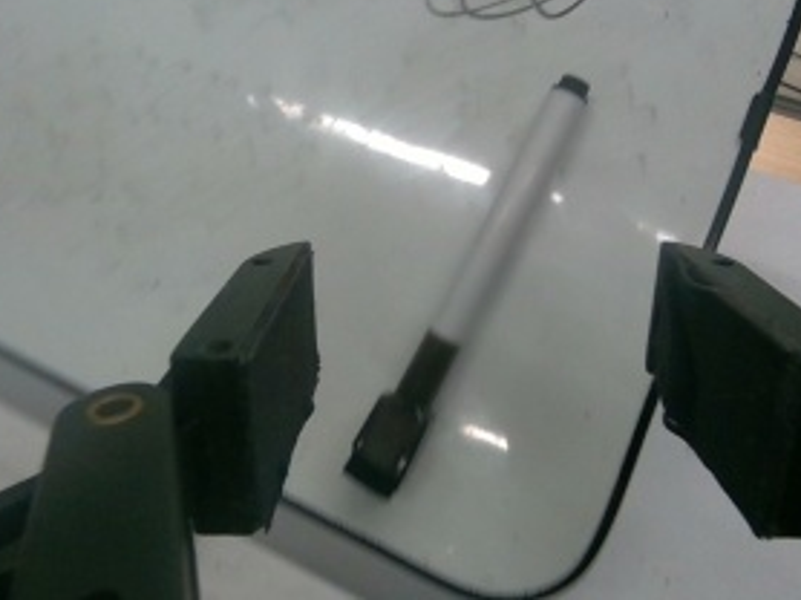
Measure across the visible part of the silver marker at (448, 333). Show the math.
True size: about 12.5 cm
Edge pixels: (364, 486), (587, 86)
Size in the image = sqrt((587 - 364)^2 + (486 - 86)^2) = 458 px
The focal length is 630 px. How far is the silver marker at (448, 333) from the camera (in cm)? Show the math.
Depth = focal length * true size / size in the image = 630 * 12.5 / 458 = 17.2 cm
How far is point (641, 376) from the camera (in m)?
0.160
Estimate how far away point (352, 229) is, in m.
0.181
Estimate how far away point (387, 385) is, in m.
0.175
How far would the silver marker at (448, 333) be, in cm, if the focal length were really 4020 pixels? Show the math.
Depth = focal length * true size / size in the image = 4020 * 12.5 / 458 = 109.7 cm
